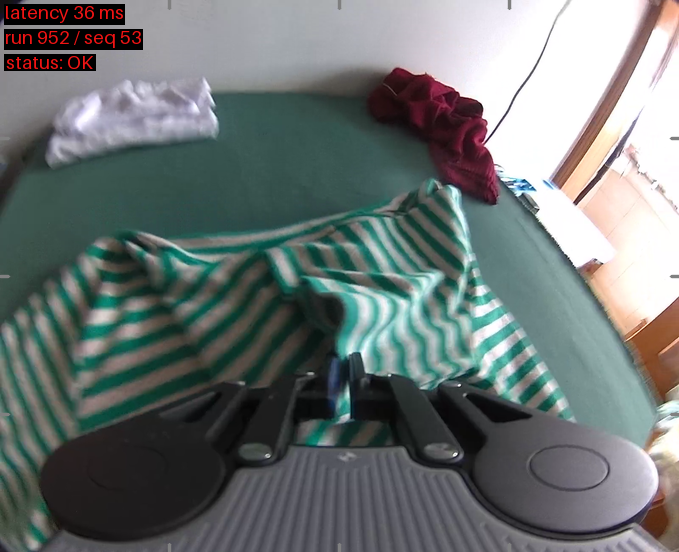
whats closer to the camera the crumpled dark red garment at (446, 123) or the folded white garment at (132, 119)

the folded white garment

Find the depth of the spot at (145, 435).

6.0 centimetres

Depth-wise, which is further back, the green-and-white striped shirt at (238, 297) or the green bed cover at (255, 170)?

the green bed cover

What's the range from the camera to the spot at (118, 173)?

27.5 centimetres

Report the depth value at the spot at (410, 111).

50.8 centimetres

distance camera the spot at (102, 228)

22.7 centimetres

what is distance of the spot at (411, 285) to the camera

22.3 centimetres

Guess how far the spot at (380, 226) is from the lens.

27.7 centimetres

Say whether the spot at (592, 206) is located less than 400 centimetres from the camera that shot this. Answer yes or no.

yes

